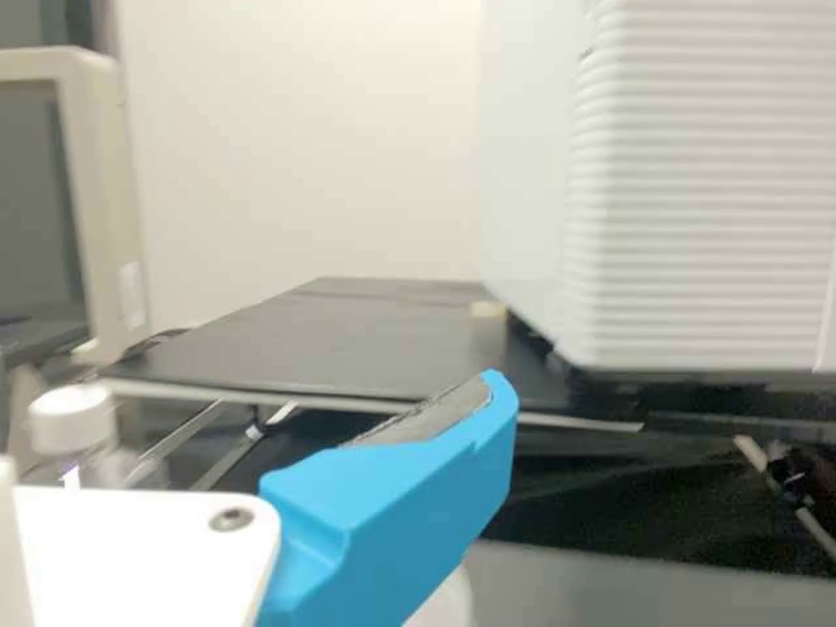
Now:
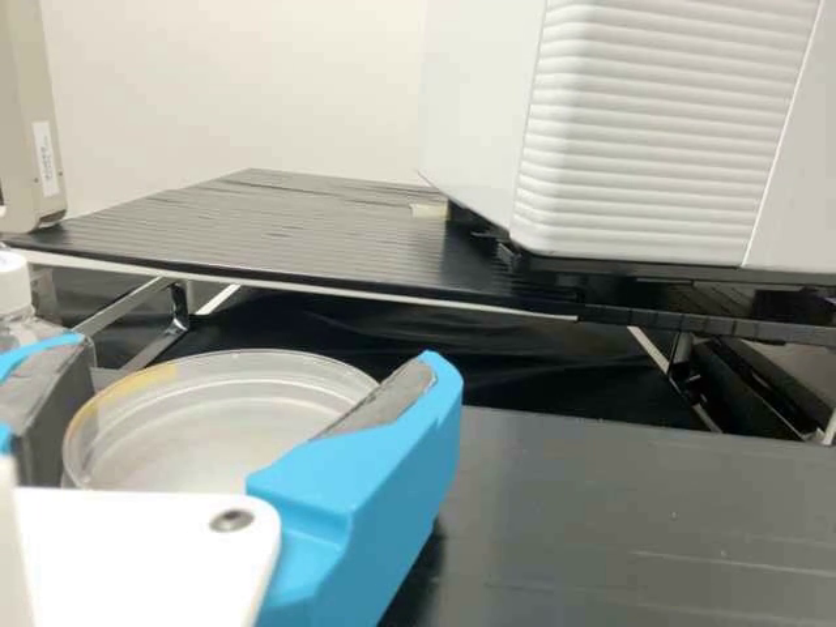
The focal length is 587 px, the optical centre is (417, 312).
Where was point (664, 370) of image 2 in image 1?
[761, 468]
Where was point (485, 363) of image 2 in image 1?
[558, 465]
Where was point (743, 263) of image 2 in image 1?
[815, 369]
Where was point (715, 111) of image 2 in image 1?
[758, 217]
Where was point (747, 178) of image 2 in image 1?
[805, 280]
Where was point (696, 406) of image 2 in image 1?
[801, 511]
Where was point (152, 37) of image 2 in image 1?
[235, 167]
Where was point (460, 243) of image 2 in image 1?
[518, 345]
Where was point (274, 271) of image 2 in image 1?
[332, 389]
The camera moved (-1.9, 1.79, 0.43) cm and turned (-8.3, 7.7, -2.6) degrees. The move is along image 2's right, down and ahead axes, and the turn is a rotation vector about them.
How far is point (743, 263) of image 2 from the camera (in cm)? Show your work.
Same point in image 1: (815, 369)
Lens distortion: small
Corrected for the turn = (815, 369) rotated by (8.3, -7.7, 2.6) degrees = (706, 297)
Shift in x = 706 - 743 = -37 px
Pixels from centre = 706 - 417 = 289 px
Depth = (focal length * move right - pixels from centre * move ahead) / shift = (587 * (-1.9) - 289 * 0.43) / (-37) = (-1115.3 - 124.27) / (-37) = -1239.57 / (-37) = 33.5 cm
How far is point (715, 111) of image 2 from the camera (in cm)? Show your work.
Same point in image 1: (758, 217)
Lens distortion: small
Corrected for the turn = (758, 217) rotated by (8.3, -7.7, 2.6) degrees = (674, 150)
Shift in x = 674 - 715 = -41 px
Pixels from centre = 674 - 417 = 257 px
Depth = (focal length * move right - pixels from centre * move ahead) / shift = (587 * (-1.9) - 257 * 0.43) / (-41) = (-1115.3 - 110.51) / (-41) = -1225.81 / (-41) = 29.9 cm
